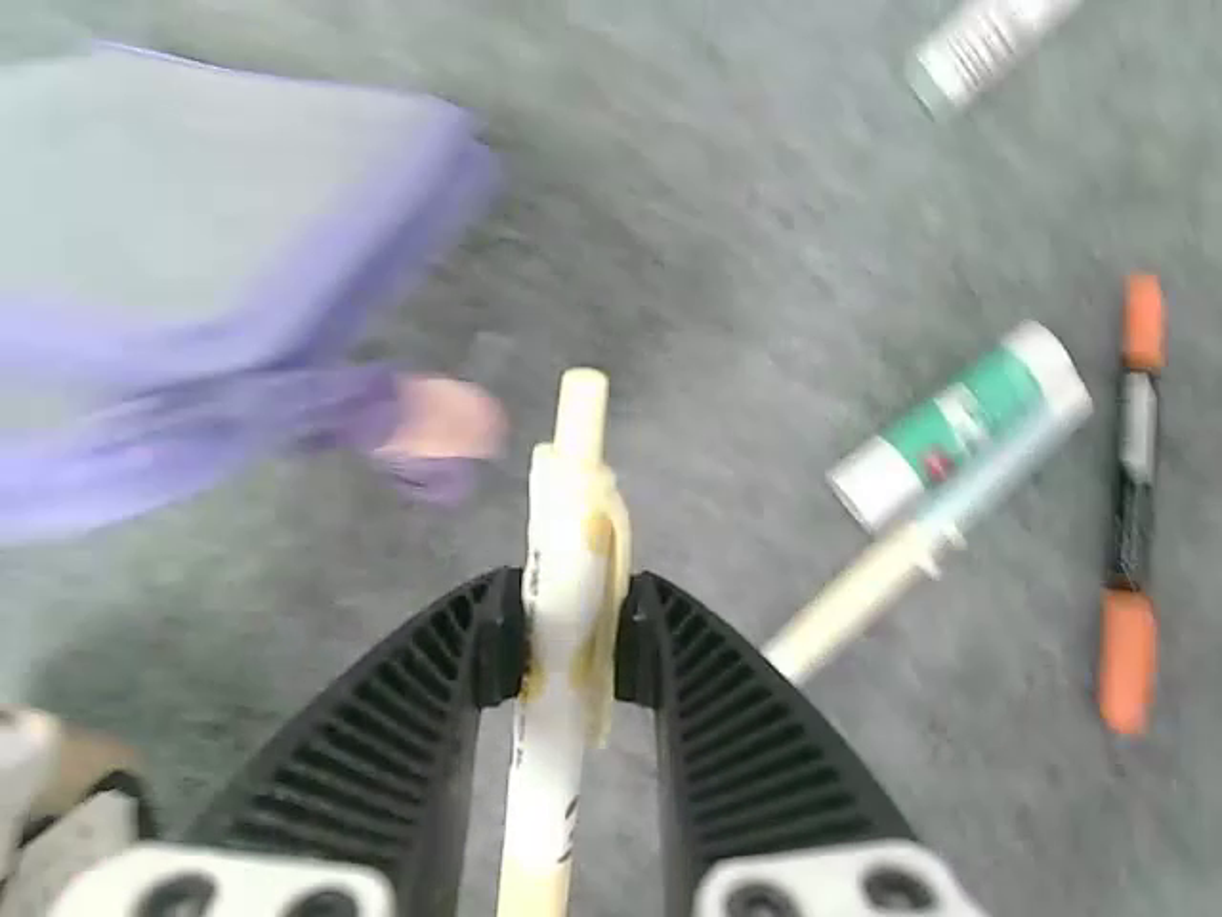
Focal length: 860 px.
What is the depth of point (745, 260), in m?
0.29
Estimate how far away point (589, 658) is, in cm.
12.3
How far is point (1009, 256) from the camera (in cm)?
28.7
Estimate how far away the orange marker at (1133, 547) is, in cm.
27.7
